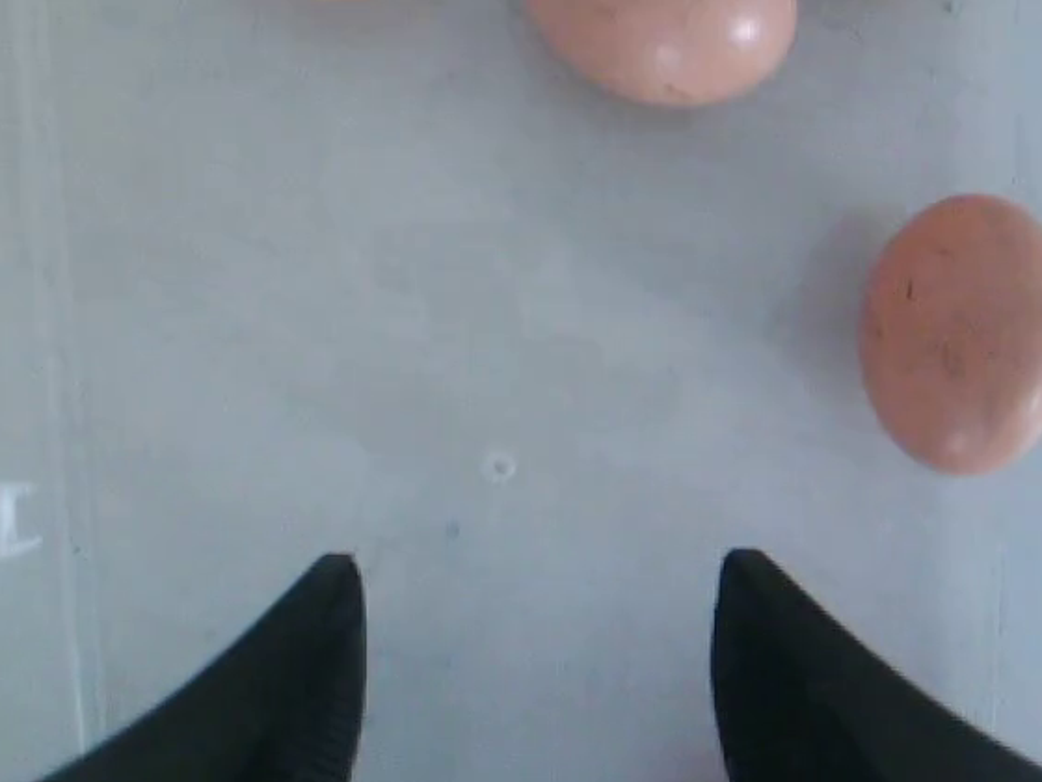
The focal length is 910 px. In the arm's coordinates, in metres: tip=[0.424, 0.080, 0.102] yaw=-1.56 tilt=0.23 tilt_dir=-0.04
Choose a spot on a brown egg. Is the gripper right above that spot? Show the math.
Brown egg: at (968, 328)
Where the gripper would land: (532, 447)
Gap right in the image ~ 0.085 m
Gap up in the image ~ 0.034 m
Image right, in the arm's axes = (cos(yaw), sin(yaw)) = (cos(-1.56), sin(-1.56)) = (0.011, -1.000)
Image up, in the arm's axes = (-sin(yaw), cos(yaw)) = (1.000, 0.011)
Move = gap right * image right + gap up * image up = 0.085 * (0.011, -1.000) + 0.034 * (1.000, 0.011) = (0.035, -0.085) m
Target = tip + move = (0.424, 0.080) + (0.035, -0.085) = (0.459, -0.005) m
Distance to move = sqrt(0.035**2 + (-0.085)**2) = 0.092 m
Lined up (within 0.02 m)? 0.092 >= 0.02, so no
